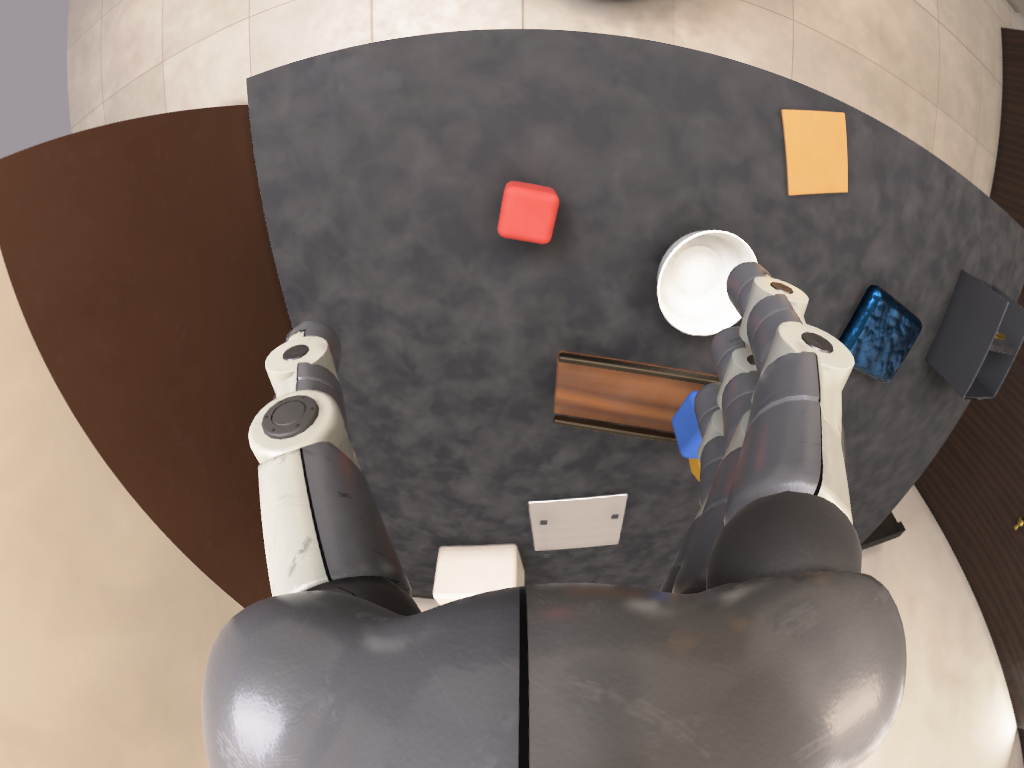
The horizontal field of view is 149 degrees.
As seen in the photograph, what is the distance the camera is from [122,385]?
1.740 feet

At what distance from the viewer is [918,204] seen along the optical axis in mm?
298

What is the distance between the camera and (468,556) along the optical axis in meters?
0.711

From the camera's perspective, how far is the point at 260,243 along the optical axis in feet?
3.325

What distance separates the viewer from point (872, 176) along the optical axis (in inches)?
11.63

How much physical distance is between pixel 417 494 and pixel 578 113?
1.963ft

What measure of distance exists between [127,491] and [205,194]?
2.440 feet

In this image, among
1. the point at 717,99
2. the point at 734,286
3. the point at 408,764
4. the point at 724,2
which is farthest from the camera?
the point at 724,2

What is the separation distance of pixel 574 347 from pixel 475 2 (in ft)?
3.177

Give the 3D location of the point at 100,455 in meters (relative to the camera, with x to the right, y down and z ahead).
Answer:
(-0.804, 0.140, 0.460)

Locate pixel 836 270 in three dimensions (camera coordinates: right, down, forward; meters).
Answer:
(0.424, -0.148, 0.379)

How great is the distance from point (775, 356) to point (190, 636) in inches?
47.23

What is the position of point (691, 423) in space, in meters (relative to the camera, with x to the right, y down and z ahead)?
(0.161, 0.036, 0.329)

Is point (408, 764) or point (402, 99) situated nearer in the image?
point (408, 764)

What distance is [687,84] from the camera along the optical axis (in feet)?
0.912

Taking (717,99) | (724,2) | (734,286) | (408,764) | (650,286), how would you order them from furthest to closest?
(724,2) > (650,286) > (717,99) > (734,286) > (408,764)

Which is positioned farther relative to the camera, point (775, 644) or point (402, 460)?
point (402, 460)

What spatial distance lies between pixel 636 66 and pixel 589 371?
32.7cm

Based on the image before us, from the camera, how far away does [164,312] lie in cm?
64.9

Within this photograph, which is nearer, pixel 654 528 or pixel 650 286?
pixel 650 286

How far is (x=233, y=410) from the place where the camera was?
933 mm

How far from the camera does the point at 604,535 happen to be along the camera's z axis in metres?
0.700

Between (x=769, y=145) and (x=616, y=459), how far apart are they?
1.561ft
